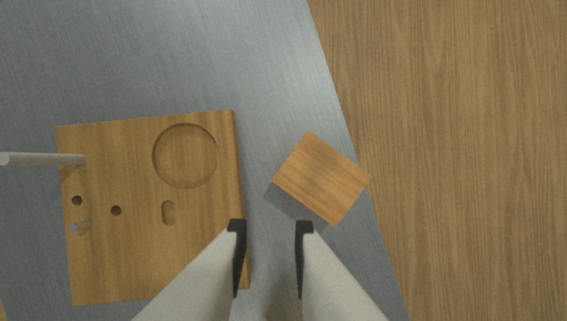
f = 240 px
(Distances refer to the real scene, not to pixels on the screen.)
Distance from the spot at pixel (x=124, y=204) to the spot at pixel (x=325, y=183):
13.9 cm
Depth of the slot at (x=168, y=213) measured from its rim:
0.4 cm
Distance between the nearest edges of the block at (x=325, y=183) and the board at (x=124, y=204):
2.4 cm
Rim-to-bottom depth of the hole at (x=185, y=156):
0.5 cm
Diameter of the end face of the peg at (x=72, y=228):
0.5 cm
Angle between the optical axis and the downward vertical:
0°
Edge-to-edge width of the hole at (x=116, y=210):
0.8 cm
